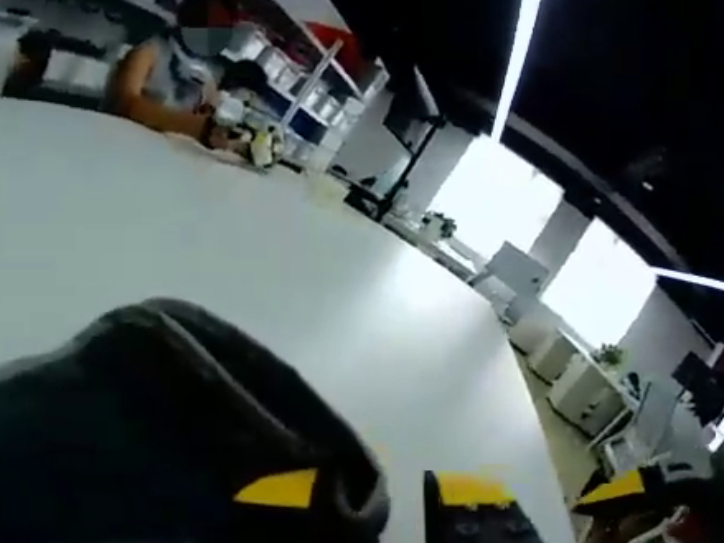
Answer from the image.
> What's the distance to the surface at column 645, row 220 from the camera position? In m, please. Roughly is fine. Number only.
4.1
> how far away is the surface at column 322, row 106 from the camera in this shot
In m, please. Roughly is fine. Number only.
3.7
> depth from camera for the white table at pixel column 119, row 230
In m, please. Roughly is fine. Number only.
0.3
